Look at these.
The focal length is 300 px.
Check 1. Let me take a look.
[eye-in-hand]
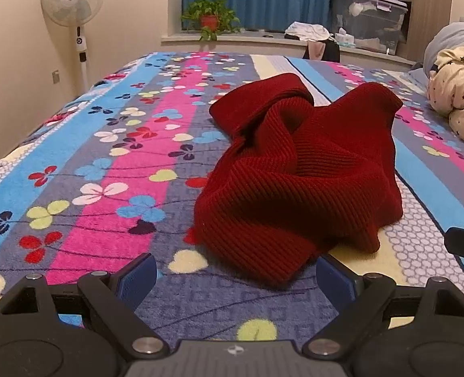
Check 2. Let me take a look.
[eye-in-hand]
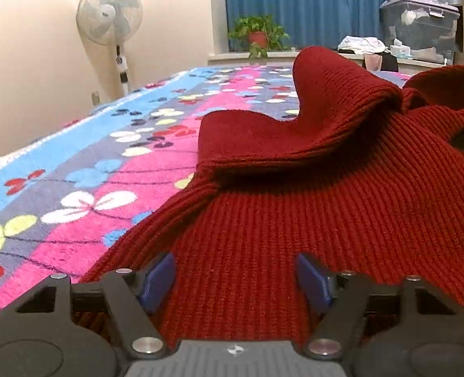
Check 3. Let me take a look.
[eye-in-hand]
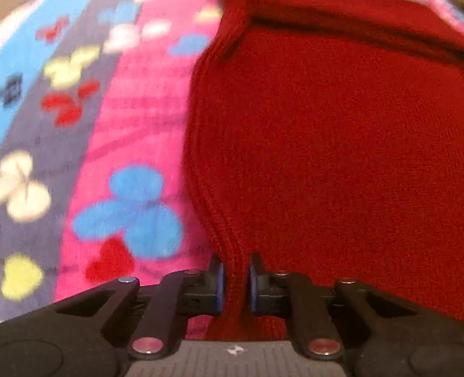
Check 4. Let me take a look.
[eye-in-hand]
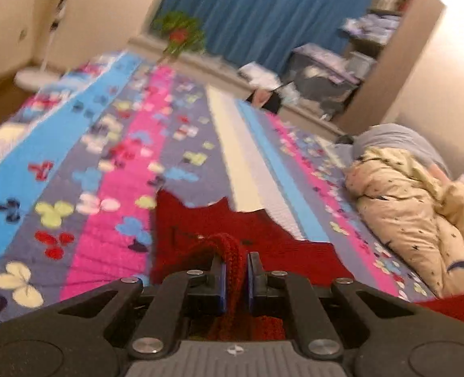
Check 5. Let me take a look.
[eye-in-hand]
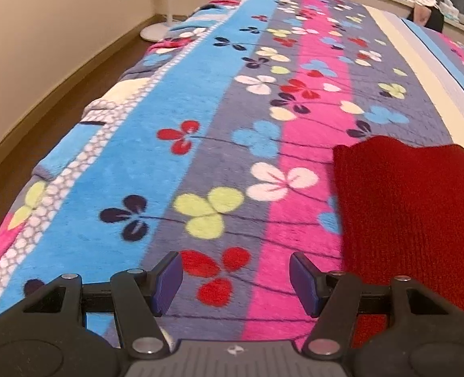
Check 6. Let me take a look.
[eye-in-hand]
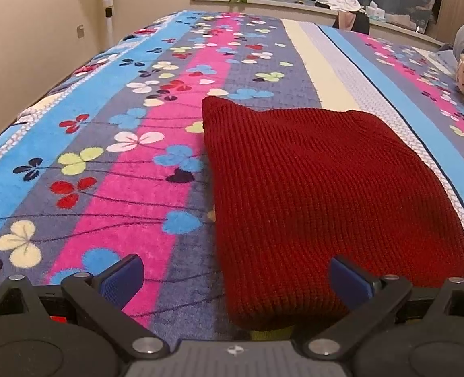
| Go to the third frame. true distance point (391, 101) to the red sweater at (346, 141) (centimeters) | 10.0 |
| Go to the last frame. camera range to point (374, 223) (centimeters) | 22.7 |
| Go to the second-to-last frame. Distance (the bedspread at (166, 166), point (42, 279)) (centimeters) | 17.9 |
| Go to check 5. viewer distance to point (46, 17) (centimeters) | 99.6 |
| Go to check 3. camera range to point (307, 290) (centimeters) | 9.0 |
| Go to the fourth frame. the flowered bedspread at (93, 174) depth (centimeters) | 57.8 |
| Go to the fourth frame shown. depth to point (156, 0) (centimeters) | 197.1 |
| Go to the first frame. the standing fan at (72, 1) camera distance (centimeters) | 142.5 |
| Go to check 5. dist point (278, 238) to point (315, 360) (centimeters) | 22.4 |
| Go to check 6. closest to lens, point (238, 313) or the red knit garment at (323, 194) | point (238, 313) |
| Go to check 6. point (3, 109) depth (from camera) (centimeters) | 119.0 |
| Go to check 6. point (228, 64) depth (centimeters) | 73.9 |
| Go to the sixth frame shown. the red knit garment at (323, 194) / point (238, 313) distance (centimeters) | 11.4 |
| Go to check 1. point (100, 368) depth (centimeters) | 4.9 |
